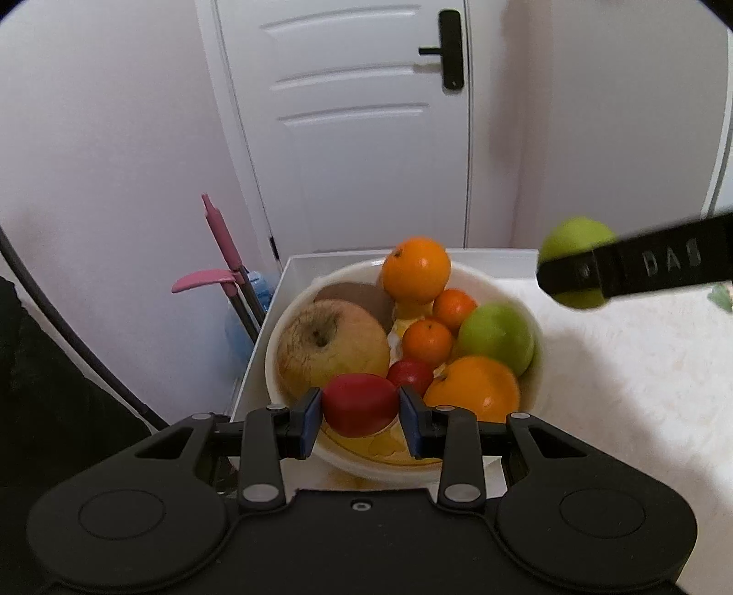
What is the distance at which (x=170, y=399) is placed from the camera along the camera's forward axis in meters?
0.745

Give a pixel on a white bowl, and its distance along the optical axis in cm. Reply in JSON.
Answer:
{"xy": [538, 362], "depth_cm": 21.2}

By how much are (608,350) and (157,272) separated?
2.866 feet

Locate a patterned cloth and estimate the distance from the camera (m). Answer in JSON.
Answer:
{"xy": [619, 366], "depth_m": 0.232}

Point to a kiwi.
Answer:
[362,295]

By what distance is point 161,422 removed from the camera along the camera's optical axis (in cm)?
42.7

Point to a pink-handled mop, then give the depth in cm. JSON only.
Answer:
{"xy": [227, 246], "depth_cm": 42.7}

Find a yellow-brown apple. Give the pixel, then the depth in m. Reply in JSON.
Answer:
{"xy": [330, 348], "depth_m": 0.195}

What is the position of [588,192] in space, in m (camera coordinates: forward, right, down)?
(0.629, 0.528, -0.292)

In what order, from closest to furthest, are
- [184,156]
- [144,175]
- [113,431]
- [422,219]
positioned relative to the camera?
1. [113,431]
2. [144,175]
3. [184,156]
4. [422,219]

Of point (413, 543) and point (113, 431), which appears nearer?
point (413, 543)

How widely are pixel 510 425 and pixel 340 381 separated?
0.247 feet

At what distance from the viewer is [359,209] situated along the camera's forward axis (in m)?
1.219

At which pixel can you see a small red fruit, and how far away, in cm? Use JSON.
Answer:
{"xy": [412, 373], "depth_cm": 21.6}

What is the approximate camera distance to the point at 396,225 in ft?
4.127

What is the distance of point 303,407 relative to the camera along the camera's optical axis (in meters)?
0.118

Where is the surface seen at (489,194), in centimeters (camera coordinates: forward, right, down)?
(112.9, 46.5, -44.6)

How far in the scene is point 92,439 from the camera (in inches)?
13.00

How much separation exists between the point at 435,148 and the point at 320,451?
109.5 centimetres

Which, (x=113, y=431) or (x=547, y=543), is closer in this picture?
(x=547, y=543)

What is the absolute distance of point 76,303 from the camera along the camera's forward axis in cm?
46.6

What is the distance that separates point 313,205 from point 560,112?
0.902 meters

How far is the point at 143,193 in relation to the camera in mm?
644
